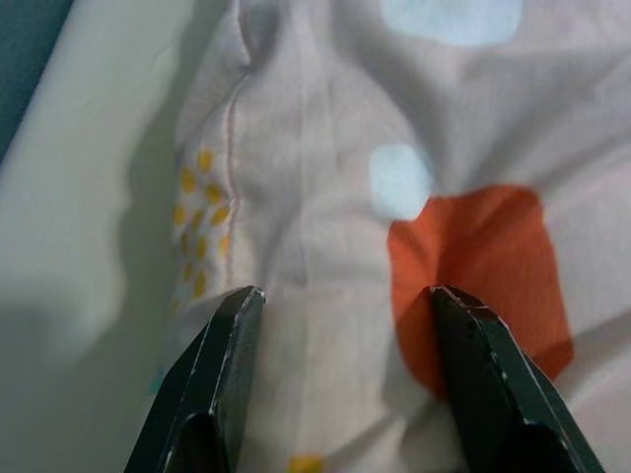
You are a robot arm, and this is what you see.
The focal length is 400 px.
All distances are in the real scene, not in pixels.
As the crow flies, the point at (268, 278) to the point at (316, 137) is 41 mm.
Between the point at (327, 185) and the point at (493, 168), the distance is 45 mm.
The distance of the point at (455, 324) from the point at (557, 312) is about 28 mm.
